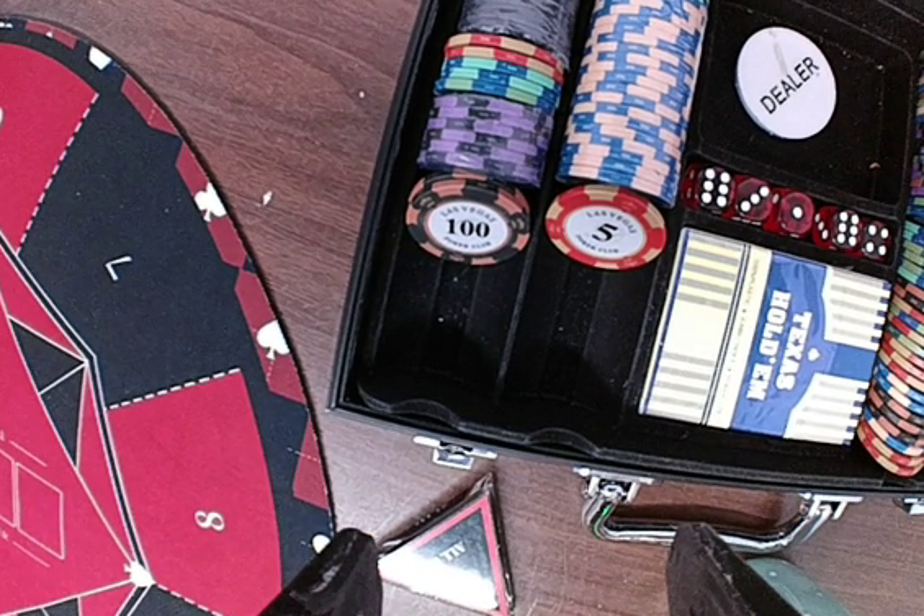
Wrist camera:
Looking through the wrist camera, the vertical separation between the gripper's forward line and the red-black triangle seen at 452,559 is 101 mm down.
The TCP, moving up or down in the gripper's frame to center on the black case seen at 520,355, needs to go 21 mm down.
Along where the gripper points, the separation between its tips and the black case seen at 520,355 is 102 mm.
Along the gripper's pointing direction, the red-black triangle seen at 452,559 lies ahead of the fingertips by 72 mm.
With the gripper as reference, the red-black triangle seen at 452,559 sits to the left.
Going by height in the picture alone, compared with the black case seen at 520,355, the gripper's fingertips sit lower.
